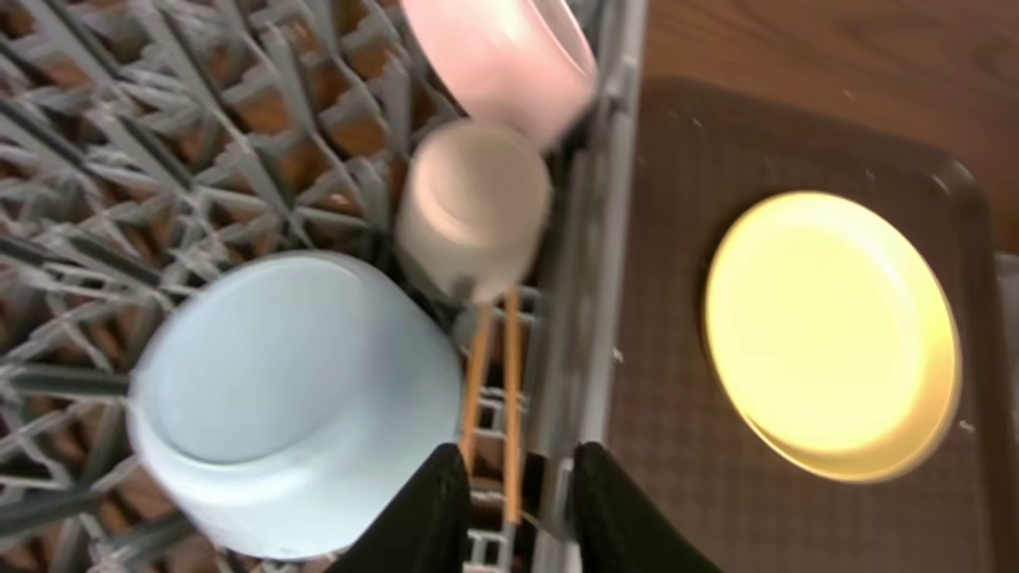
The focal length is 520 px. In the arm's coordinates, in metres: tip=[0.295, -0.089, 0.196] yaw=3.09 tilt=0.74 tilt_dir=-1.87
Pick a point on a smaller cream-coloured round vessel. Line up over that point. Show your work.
Smaller cream-coloured round vessel: pixel (475, 207)
Spot straight below the gripper: (429, 438)
Offset right in the picture ≈ 0.006 m
Offset up in the picture ≈ 0.093 m
Picture right, in the arm's axes = (cos(yaw), sin(yaw)) = (cos(3.09), sin(3.09)) = (-0.999, 0.052)
Picture up, in the arm's axes = (-sin(yaw), cos(yaw)) = (-0.052, -0.999)
Move = offset right × picture right + offset up × picture up = 0.006 × (-0.999, 0.052) + 0.093 × (-0.052, -0.999) = (-0.011, -0.093) m
Goal = tip + move = (0.295, -0.089) + (-0.011, -0.093) = (0.284, -0.182) m
Length of the move = √((-0.011)² + (-0.093)²) = 0.094 m
Lined up to begin with (within 0.02 m)? 0.094 ≥ 0.02, so no
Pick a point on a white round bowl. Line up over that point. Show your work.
White round bowl: pixel (502, 58)
Spot straight below the gripper: (429, 438)
Offset right in the picture ≈ 0.017 m
Offset up in the picture ≈ 0.172 m
Picture right, in the arm's axes = (cos(yaw), sin(yaw)) = (cos(3.09), sin(3.09)) = (-0.999, 0.052)
Picture up, in the arm's axes = (-sin(yaw), cos(yaw)) = (-0.052, -0.999)
Move = offset right × picture right + offset up × picture up = 0.017 × (-0.999, 0.052) + 0.172 × (-0.052, -0.999) = (-0.026, -0.171) m
Goal = tip + move = (0.295, -0.089) + (-0.026, -0.171) = (0.269, -0.260) m
Length of the move = √((-0.026)² + (-0.171)²) = 0.173 m
Lined up to begin with (within 0.02 m)? 0.173 ≥ 0.02, so no
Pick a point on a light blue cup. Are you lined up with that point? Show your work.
Light blue cup: pixel (287, 405)
Spot straight below the gripper: (429, 438)
Offset right in the picture ≈ -0.055 m
Offset up in the picture ≈ 0.013 m
Picture right, in the arm's axes = (cos(yaw), sin(yaw)) = (cos(3.09), sin(3.09)) = (-0.999, 0.052)
Picture up, in the arm's axes = (-sin(yaw), cos(yaw)) = (-0.052, -0.999)
Move = offset right × picture right + offset up × picture up = -0.055 × (-0.999, 0.052) + 0.013 × (-0.052, -0.999) = (0.054, -0.016) m
Goal = tip + move = (0.295, -0.089) + (0.054, -0.016) = (0.349, -0.105) m
Length of the move = √(0.054² + (-0.016)²) = 0.056 m
Lined up (within 0.02 m)? 0.056 ≥ 0.02, so no
